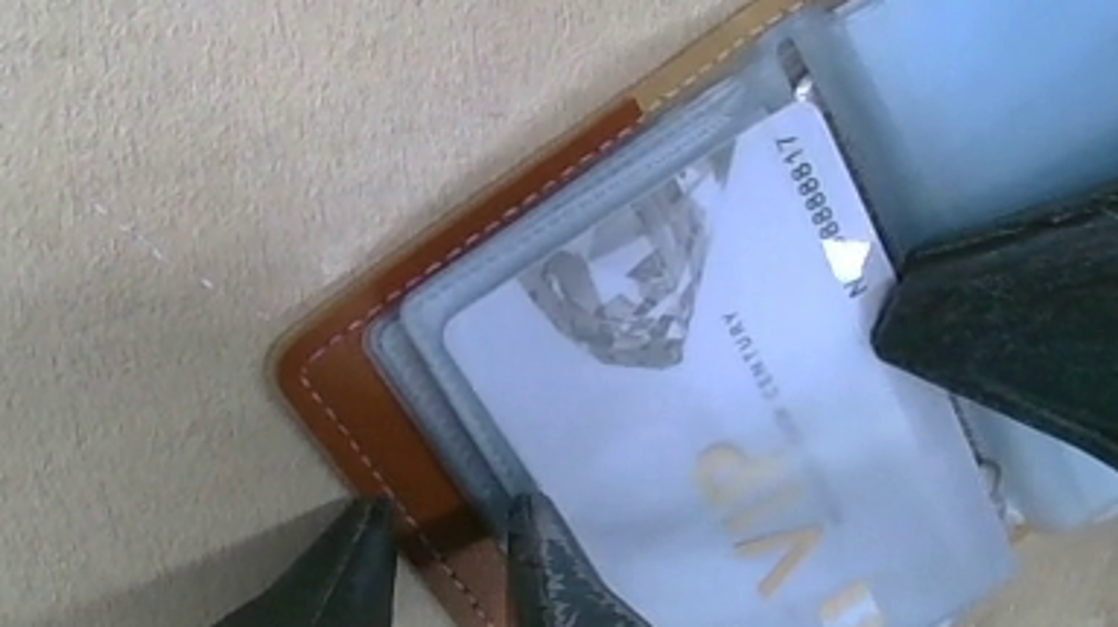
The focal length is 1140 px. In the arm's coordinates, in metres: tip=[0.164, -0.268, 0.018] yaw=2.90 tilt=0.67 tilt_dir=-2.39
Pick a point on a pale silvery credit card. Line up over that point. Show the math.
Pale silvery credit card: at (777, 494)
Where the gripper would land: (447, 520)
Gap right in the picture ≈ 0.045 m
Gap up in the picture ≈ 0.000 m
Picture right, in the arm's axes = (cos(yaw), sin(yaw)) = (cos(2.90), sin(2.90)) = (-0.971, 0.239)
Picture up, in the arm's axes = (-sin(yaw), cos(yaw)) = (-0.239, -0.971)
Move = gap right · picture right + gap up · picture up = 0.045 · (-0.971, 0.239) + 0.000 · (-0.239, -0.971) = (-0.044, 0.011) m
Target = tip + move = (0.164, -0.268) + (-0.044, 0.011) = (0.120, -0.257) m
Distance to move = √((-0.044)² + 0.011²) = 0.045 m
Lined up before moving (within 0.02 m)? 0.045 ≥ 0.02, so no
